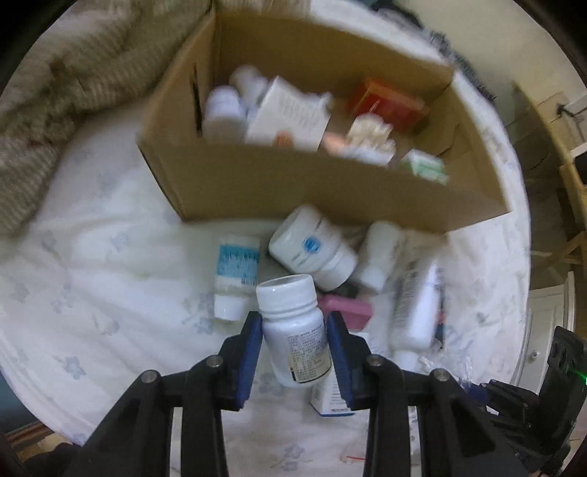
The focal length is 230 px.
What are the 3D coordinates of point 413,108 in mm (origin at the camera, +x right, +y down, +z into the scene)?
(142, -180, 200)

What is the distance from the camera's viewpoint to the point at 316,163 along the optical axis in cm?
10.6

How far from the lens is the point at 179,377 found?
0.07 metres

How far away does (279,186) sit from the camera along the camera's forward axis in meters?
0.13

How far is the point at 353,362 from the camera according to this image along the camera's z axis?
0.248 feet

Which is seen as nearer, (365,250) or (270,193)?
(270,193)

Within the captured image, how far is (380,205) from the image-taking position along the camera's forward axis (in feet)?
0.51

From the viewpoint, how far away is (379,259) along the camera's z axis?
6.51 inches

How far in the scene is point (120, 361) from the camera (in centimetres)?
11.6

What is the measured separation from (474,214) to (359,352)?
19.1cm

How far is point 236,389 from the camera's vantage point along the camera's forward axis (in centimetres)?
6.4

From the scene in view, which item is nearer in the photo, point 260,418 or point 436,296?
point 260,418

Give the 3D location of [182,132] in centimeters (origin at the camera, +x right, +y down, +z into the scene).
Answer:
(-7.7, -8.6, 12.5)

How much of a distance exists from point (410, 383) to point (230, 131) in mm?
201

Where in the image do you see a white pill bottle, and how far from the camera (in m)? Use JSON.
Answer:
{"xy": [294, 327], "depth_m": 0.102}

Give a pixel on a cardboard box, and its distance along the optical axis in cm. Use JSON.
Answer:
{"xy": [294, 184], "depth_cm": 12.7}

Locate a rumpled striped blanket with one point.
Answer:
(40, 121)

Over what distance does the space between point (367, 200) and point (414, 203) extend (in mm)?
40

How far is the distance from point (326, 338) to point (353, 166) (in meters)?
0.09
